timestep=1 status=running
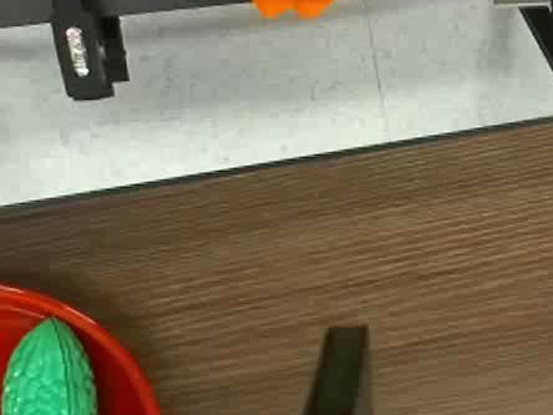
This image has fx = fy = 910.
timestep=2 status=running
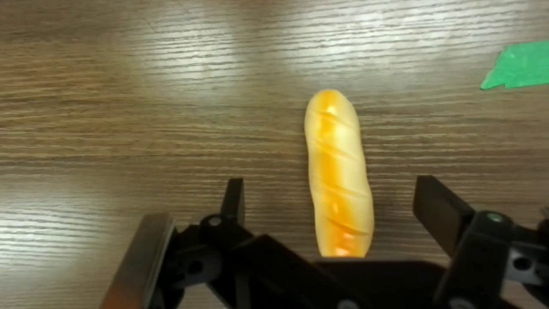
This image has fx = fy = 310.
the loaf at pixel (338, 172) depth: 18.3 cm
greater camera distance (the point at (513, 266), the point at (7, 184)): the point at (7, 184)
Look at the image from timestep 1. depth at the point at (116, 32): 46.7 cm
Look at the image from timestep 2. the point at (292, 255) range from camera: 9.0 cm
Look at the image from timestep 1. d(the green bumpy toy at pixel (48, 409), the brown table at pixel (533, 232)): 25.8 cm
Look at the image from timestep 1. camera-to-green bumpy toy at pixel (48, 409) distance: 43.5 cm
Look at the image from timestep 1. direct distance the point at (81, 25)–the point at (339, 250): 16.6 cm
